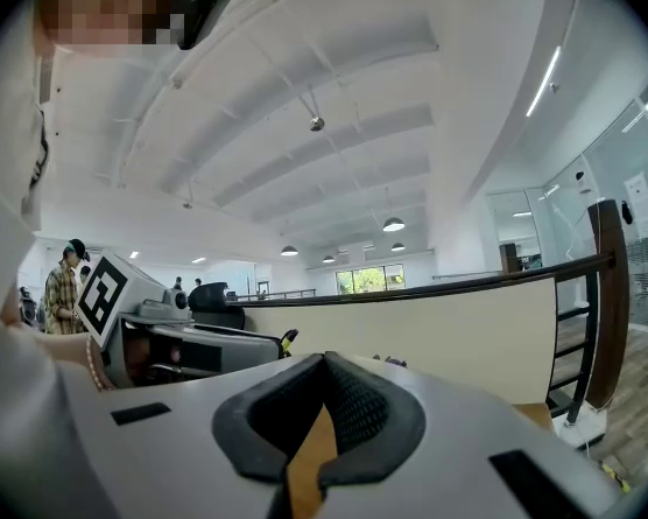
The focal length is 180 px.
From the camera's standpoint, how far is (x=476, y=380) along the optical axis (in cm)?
45.4

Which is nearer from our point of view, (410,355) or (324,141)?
(410,355)

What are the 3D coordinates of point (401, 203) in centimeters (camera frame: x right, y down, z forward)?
(230.4, -168.2, 488.1)

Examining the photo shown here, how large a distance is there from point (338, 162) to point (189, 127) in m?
2.84

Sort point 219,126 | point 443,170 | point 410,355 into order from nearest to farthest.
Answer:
1. point 410,355
2. point 219,126
3. point 443,170

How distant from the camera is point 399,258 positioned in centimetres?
555.3

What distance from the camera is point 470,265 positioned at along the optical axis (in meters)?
2.94

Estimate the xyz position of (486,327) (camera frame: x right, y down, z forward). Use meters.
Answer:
(0.593, 0.243, 0.477)

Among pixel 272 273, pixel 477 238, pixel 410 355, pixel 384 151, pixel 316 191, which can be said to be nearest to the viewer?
pixel 410 355

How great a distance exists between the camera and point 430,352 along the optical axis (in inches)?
21.74

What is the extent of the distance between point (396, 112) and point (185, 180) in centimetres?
430.3

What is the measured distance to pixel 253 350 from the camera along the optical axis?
4.51 inches

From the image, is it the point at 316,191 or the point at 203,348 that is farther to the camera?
the point at 316,191

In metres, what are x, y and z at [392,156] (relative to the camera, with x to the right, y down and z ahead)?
(1.449, -2.208, 3.339)

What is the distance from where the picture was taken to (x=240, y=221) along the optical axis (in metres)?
5.05

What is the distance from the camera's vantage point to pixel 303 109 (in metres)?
2.23

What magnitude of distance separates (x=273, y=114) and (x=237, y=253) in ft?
12.56

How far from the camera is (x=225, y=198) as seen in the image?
418.9cm

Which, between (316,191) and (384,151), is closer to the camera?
(384,151)

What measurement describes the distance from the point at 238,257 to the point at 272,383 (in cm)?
551.2

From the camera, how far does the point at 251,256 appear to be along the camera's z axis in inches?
205.92

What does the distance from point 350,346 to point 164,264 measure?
5584 mm

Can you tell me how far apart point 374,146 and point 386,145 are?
0.24m
